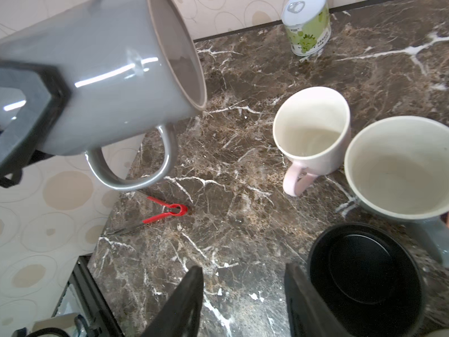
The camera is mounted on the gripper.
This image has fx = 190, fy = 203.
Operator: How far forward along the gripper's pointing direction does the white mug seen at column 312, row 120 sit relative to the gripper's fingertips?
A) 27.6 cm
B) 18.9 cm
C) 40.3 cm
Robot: B)
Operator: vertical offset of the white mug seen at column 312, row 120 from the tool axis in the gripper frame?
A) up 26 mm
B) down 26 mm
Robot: A)
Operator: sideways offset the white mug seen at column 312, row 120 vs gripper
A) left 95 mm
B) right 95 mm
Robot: B)
